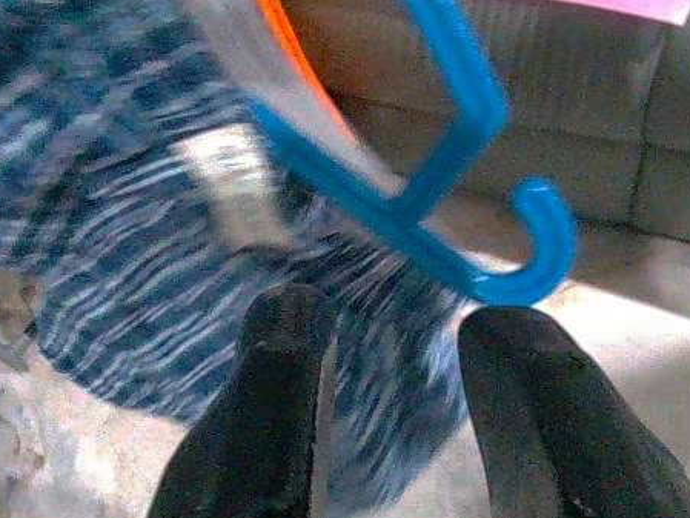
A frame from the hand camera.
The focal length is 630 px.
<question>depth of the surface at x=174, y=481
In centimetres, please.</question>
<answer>about 6.2 cm</answer>
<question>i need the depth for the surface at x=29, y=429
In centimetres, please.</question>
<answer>about 99.7 cm</answer>
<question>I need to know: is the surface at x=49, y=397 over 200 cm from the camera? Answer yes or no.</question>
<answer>no</answer>
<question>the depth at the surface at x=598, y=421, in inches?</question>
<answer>about 2.5 in</answer>
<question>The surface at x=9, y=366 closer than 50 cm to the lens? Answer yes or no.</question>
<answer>no</answer>
